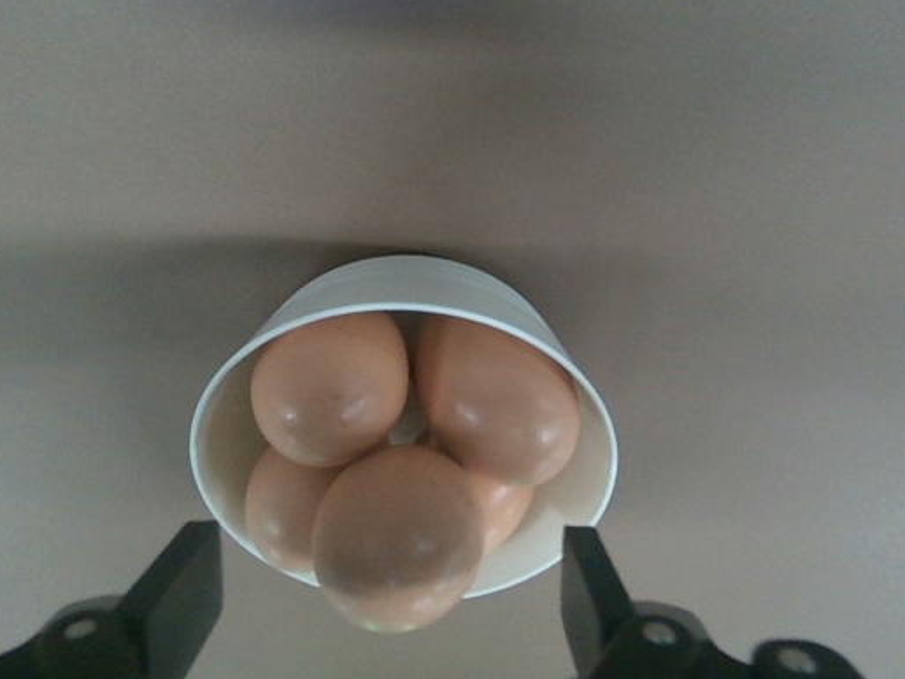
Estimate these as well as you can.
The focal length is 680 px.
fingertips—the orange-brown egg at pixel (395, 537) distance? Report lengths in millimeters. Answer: Roughly 7 millimeters
